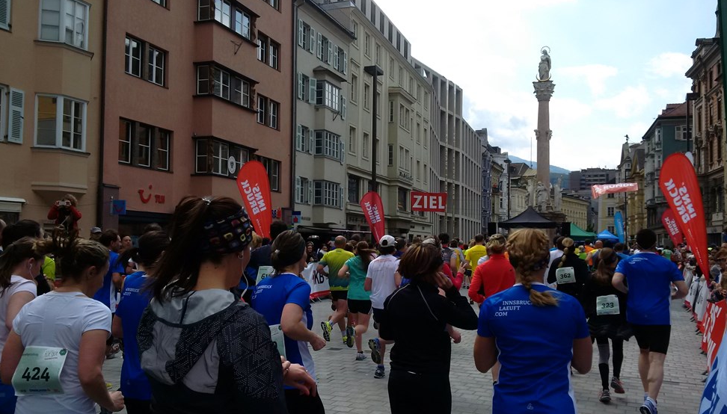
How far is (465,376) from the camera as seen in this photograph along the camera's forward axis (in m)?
9.44

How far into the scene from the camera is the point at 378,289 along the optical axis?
973cm

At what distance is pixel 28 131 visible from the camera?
18.7 meters

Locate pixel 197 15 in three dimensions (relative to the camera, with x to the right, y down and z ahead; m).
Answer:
(-6.54, -7.54, 26.09)

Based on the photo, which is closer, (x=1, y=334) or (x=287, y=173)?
(x=1, y=334)

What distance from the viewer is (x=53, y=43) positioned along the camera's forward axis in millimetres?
19007

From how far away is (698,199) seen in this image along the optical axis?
27.9 ft

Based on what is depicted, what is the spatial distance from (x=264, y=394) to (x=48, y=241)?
2.36 metres

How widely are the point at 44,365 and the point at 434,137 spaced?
2515 inches

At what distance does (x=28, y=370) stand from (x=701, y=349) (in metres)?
12.1

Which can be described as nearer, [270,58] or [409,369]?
[409,369]

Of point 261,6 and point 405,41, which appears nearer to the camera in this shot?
point 261,6

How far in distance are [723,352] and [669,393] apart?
7.15 meters

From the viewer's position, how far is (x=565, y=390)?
3730 mm

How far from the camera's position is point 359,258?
1090 cm

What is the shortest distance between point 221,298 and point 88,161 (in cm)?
2008

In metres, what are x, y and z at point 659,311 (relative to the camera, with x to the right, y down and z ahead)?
(3.15, 1.12, 7.09)

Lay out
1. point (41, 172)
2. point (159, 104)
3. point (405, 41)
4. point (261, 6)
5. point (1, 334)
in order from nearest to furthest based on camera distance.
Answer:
point (1, 334)
point (41, 172)
point (159, 104)
point (261, 6)
point (405, 41)

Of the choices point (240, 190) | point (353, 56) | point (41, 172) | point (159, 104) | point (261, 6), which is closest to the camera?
point (240, 190)

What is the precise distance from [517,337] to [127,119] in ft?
68.9

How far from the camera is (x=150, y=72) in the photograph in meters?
23.7

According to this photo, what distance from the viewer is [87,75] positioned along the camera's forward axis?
2015 cm

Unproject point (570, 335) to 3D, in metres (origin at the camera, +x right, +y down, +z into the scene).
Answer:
(1.17, 0.72, 3.75)
